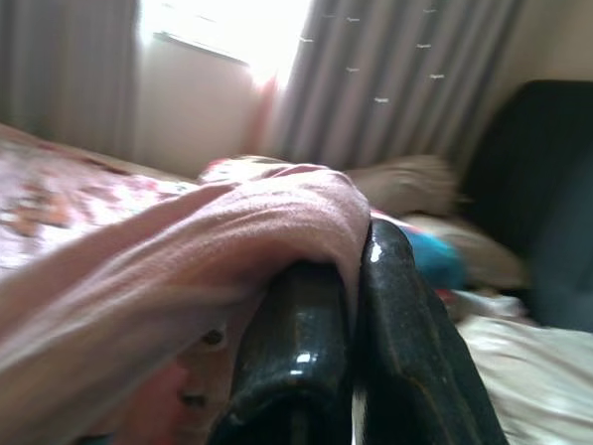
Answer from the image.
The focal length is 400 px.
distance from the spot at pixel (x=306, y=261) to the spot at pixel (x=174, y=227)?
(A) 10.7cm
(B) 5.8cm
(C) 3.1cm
C

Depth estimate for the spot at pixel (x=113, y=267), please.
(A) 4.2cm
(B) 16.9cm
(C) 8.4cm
C

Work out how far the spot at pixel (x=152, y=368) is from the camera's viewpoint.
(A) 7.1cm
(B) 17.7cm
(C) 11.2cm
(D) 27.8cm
A

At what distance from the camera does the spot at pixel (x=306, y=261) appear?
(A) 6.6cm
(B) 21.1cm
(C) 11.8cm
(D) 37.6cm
A

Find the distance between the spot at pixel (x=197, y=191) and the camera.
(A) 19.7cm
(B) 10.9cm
B

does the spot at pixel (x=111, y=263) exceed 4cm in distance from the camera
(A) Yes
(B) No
A

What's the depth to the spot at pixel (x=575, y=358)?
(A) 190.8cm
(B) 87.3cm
B

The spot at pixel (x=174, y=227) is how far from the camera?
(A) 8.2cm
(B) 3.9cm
A

